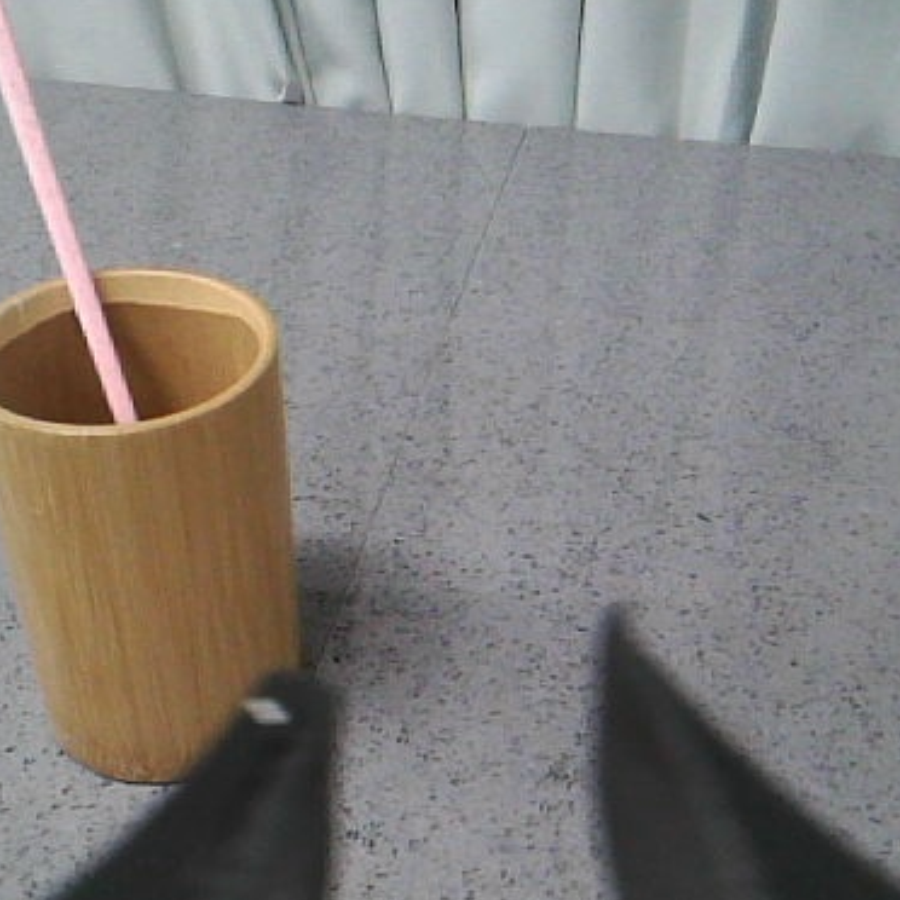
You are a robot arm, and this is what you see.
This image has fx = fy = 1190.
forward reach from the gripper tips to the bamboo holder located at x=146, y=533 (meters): 0.174
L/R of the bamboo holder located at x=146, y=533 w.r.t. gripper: left
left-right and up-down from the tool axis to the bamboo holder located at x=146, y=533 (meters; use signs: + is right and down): (-0.077, 0.061)
